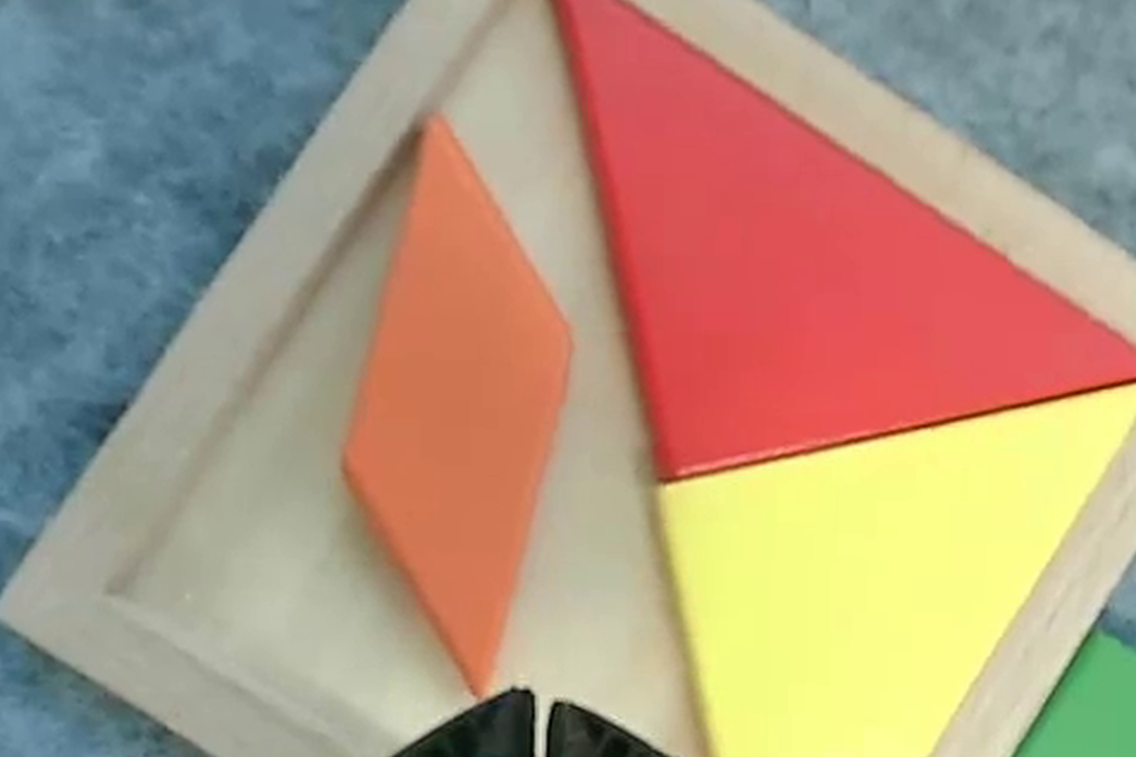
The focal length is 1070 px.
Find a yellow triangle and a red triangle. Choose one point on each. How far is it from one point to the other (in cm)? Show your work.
Yellow triangle: pixel (855, 581), depth ≈ 14.2 cm
Red triangle: pixel (807, 309), depth ≈ 14.1 cm
Difference in the image plane ≈ 3.6 cm
Depth difference = 14.2 - 14.1 = 0.1 cm
Distance = √(difference in the image plane² + depth difference²) = √(3.6² + 0.1²) = 3.6 cm
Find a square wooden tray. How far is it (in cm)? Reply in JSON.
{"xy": [208, 571], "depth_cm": 14.1}
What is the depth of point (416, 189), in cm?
13.9
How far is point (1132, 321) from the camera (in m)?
0.146
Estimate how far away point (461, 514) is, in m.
0.138
